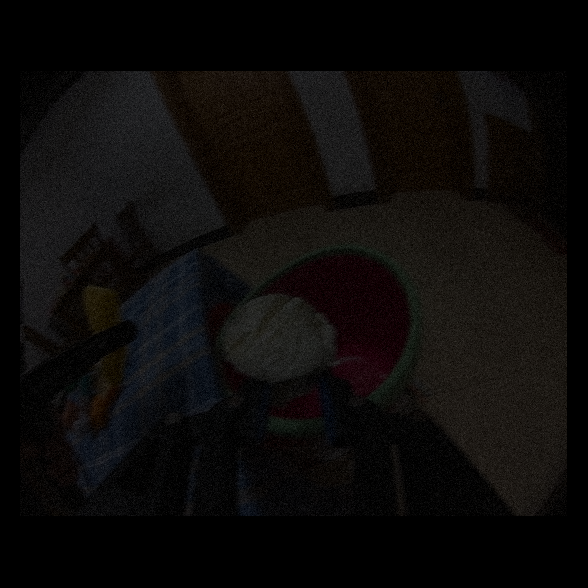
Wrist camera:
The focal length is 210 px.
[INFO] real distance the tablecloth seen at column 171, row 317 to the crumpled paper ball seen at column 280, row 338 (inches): 10.3
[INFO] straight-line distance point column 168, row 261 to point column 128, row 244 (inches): 25.4
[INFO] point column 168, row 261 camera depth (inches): 84.4
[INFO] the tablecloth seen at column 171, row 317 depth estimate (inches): 11.0
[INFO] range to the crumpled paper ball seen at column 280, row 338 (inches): 3.5
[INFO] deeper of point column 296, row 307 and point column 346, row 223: point column 346, row 223
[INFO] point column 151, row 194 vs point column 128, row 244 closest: point column 151, row 194
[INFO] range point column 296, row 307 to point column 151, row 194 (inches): 90.1
